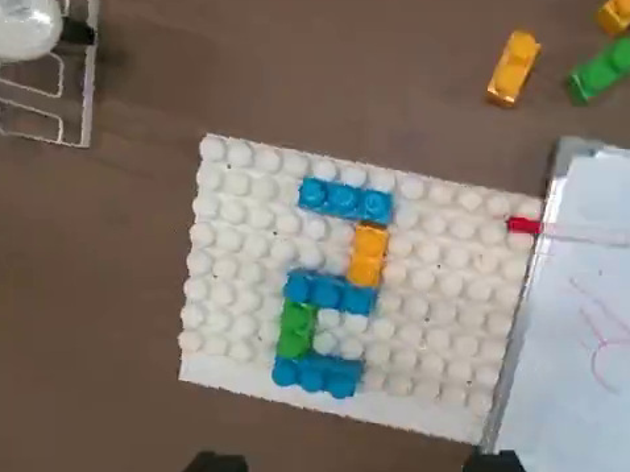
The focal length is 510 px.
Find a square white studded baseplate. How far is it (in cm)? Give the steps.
Position in the image: (432, 342)
Edge pixels: (188, 257), (510, 322)
Span in the image = √((510 − 188)² + (322 − 257)²) = 328 px
Actual span ≈ 36.8 cm
Distance from the camera = focal length × actual span ÷ span in the image = 510 × 36.8 ÷ 328 = 57.2 cm
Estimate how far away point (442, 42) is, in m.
0.547
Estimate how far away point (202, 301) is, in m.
0.590
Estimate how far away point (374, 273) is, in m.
0.535
